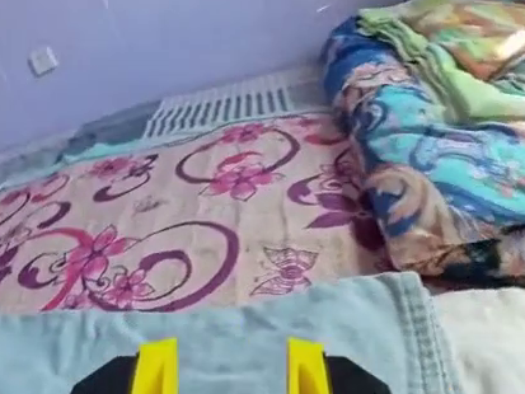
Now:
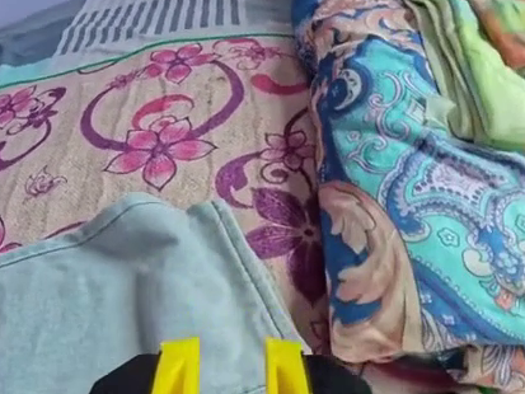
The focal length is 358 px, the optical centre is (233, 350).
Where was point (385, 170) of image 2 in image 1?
[406, 148]
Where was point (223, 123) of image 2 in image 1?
[287, 163]
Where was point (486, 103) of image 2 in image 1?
[463, 98]
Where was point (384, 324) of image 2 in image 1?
[426, 223]
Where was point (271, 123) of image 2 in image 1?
[323, 160]
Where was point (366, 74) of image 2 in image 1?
[384, 104]
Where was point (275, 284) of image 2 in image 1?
[341, 242]
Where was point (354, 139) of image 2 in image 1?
[382, 140]
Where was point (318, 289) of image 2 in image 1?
[375, 241]
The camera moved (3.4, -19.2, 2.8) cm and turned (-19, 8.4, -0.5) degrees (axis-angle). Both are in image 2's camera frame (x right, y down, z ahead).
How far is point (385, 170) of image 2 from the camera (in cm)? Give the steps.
Same point in image 1: (406, 148)
Lens distortion: too large to triangulate
Estimated depth ~ 25.1 cm
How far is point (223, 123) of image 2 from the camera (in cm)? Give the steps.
Same point in image 1: (287, 163)
Lens distortion: too large to triangulate
Estimated depth ~ 39.8 cm
